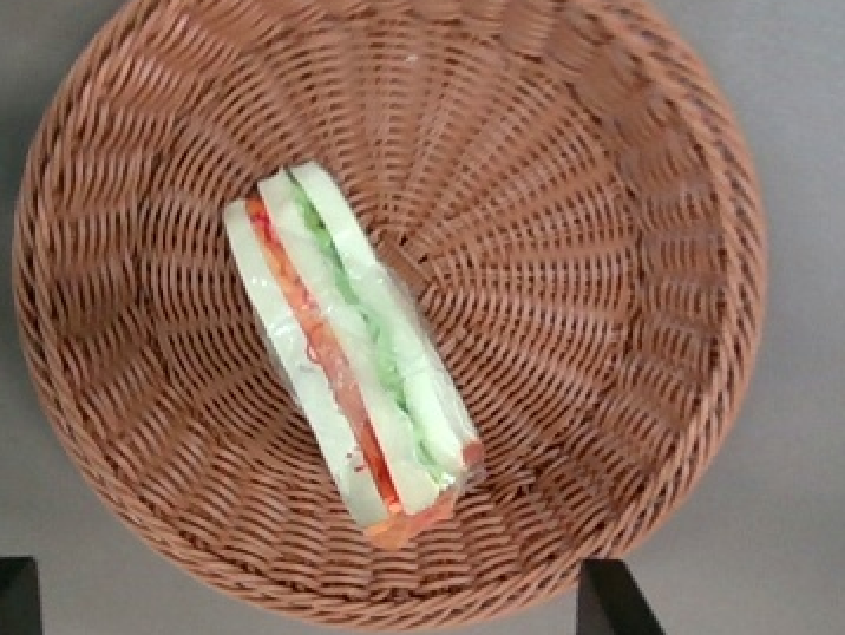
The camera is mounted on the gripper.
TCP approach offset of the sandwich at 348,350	17 cm
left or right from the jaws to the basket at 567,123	Right
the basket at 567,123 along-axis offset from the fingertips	23 cm
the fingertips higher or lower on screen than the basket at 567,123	Lower
